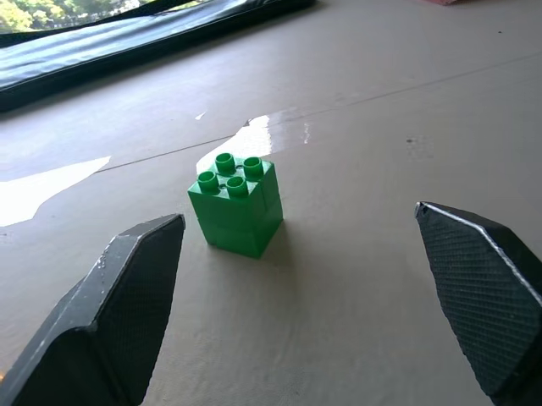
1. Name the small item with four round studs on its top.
A toy building block
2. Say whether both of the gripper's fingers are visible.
Yes, both are visible.
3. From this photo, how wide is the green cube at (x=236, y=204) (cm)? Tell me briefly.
I'd estimate 5.0 cm.
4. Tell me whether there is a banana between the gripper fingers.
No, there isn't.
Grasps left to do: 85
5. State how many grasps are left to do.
There are 85 grasps left to do.
